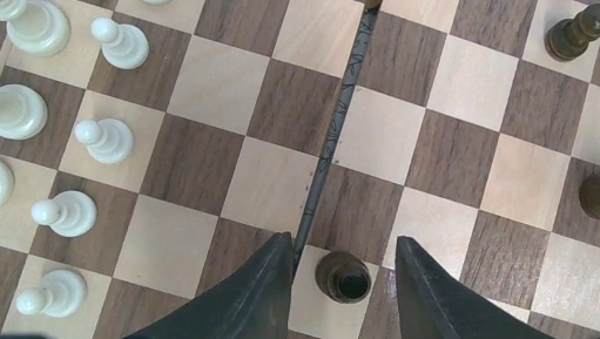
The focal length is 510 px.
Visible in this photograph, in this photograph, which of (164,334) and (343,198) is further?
(343,198)

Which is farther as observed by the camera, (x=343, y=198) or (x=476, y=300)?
(x=343, y=198)

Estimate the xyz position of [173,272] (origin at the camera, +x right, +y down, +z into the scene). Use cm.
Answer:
(-4.4, 3.7, 18.2)

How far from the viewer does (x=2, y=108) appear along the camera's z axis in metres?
0.176

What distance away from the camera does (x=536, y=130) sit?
0.186 meters

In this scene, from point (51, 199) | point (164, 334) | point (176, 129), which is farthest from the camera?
point (176, 129)

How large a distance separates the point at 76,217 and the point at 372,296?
10.5 cm

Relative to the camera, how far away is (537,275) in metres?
0.180

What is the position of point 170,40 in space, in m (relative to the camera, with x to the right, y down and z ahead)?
(-0.047, -0.047, 0.192)

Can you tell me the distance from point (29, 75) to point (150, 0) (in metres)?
0.051

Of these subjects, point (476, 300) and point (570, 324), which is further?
point (570, 324)

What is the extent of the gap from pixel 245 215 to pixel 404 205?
5.8 centimetres

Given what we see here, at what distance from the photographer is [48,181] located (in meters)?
0.187

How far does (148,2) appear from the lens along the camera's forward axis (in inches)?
7.61

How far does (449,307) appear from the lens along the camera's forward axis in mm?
88

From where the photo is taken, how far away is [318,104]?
0.617 feet

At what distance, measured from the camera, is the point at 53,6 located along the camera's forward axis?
0.188 metres

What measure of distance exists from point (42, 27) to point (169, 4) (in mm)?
43

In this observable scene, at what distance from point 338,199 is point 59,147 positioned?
3.98 inches

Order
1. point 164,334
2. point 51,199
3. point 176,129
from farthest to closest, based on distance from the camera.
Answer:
1. point 176,129
2. point 51,199
3. point 164,334

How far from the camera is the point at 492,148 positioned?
0.609 ft

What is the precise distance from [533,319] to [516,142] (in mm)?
67

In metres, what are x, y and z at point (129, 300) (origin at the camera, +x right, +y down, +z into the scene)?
(-0.059, 0.046, 0.181)
